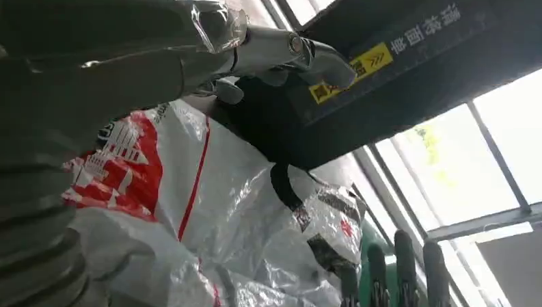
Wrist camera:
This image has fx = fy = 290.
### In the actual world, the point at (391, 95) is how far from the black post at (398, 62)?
3 cm

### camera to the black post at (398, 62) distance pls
27 cm

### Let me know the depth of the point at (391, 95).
29 cm

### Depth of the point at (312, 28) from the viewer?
29 cm

